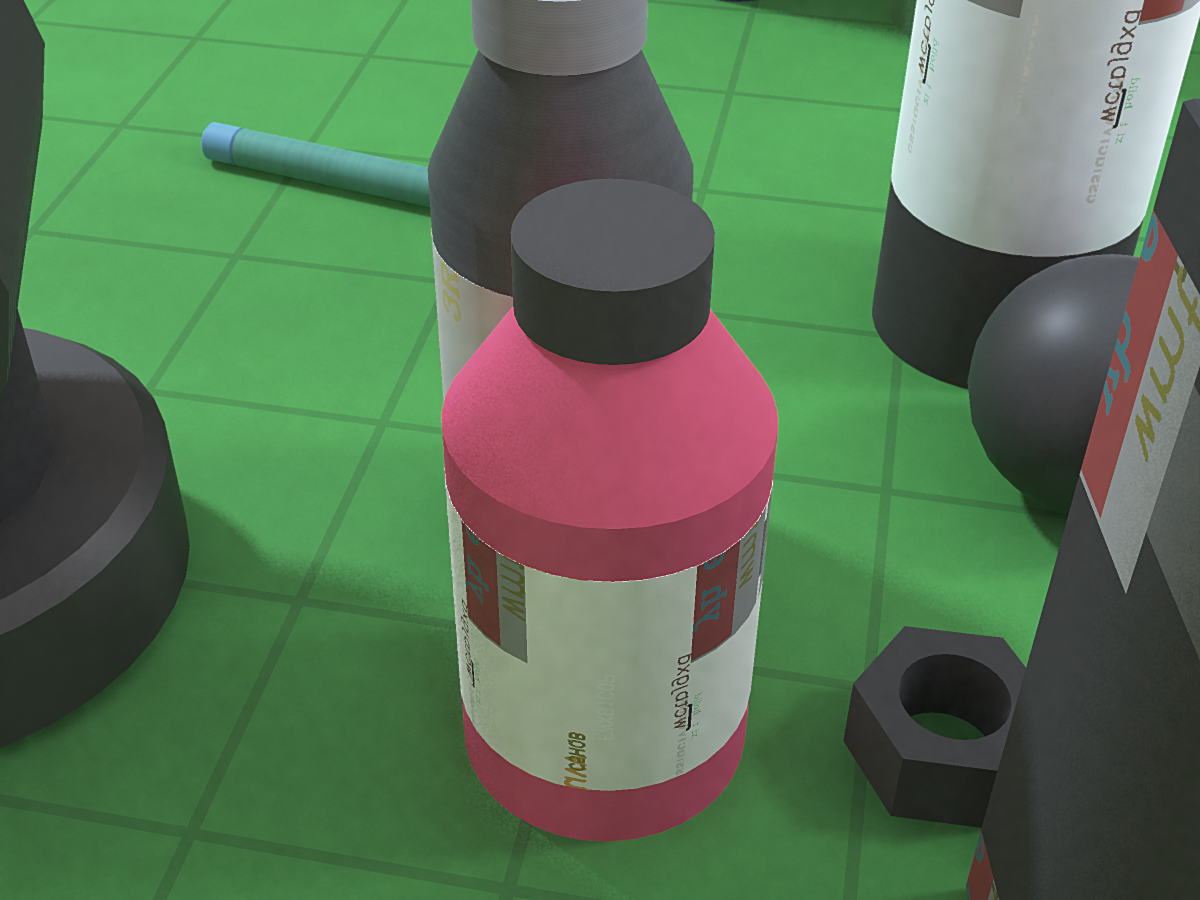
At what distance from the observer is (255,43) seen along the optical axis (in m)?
0.520

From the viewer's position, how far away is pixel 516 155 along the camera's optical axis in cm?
26.9

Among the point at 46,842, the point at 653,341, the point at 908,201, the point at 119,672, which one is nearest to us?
the point at 653,341

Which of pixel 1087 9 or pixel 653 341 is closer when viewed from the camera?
pixel 653 341

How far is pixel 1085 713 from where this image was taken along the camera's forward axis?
0.214 m

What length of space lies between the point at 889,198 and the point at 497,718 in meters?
0.177

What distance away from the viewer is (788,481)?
0.360 metres

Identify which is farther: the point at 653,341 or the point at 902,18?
the point at 902,18

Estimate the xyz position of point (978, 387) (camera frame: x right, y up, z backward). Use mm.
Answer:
(80, 13, -337)

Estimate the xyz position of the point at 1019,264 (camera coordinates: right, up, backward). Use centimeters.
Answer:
(9.5, 4.2, -36.0)

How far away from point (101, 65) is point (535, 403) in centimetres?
33.1

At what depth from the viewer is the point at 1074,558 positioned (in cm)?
21.8

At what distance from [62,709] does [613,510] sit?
0.129 meters

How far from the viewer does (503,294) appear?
11.11 inches

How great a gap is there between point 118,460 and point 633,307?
13.3 centimetres

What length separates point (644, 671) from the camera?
257 millimetres

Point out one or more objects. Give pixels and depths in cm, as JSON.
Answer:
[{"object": "nut", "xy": [920, 756], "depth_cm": 28.0}]

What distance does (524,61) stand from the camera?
262 mm
